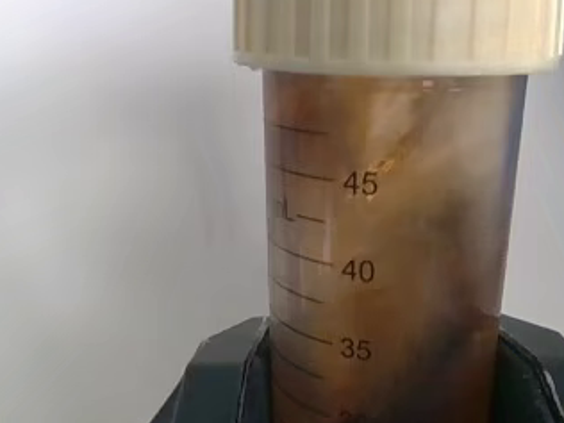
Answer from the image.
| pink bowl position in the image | not in view |
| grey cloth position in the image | no grey cloth in view |
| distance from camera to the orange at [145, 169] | not in this picture |
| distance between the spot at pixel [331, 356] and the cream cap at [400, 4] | 36 millimetres |
